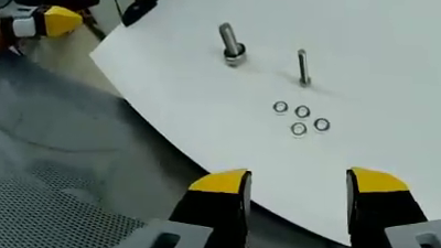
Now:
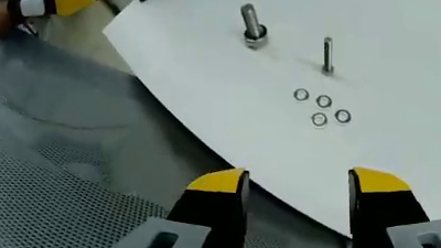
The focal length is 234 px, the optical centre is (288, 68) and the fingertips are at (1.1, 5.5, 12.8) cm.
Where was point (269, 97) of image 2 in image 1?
[249, 111]
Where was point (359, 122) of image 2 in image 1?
[339, 130]
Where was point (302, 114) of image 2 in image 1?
[282, 125]
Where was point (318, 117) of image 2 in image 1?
[297, 127]
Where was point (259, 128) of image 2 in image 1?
[241, 141]
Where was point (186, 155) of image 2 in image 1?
[177, 175]
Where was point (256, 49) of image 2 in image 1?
[235, 66]
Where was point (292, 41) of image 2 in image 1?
[271, 56]
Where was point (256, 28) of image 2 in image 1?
[235, 46]
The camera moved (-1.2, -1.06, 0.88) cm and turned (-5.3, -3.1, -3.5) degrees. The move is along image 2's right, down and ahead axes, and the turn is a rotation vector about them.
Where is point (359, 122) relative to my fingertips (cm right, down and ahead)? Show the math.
In image 1: (339, 130)
Lens distortion: too large to triangulate
Estimated depth: about 26.0 cm
Right of the camera: about 8.4 cm
Down from the camera: about 6.4 cm
From the fingertips = (right, down, depth) - fingertips = (8.4, 6.4, 26.0) - (1.1, 5.5, 12.8) = (7.3, 0.9, 13.2) cm
Between the fingers? no
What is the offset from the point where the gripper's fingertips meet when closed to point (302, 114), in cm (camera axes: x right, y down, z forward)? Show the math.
In image 1: (282, 125)
Lens distortion: too large to triangulate
Estimated depth: about 27.7 cm
Right of the camera = (x - centre x) * depth / focal length = (302 - 288) * 27.7 / 234 = 1.7 cm
Down from the camera = (y - centre y) * depth / focal length = (114 - 68) * 27.7 / 234 = 5.4 cm
From the fingertips = (right, down, depth) - fingertips = (1.7, 5.4, 27.7) - (1.1, 5.5, 12.8) = (0.6, -0.1, 14.9) cm
Between the fingers? no
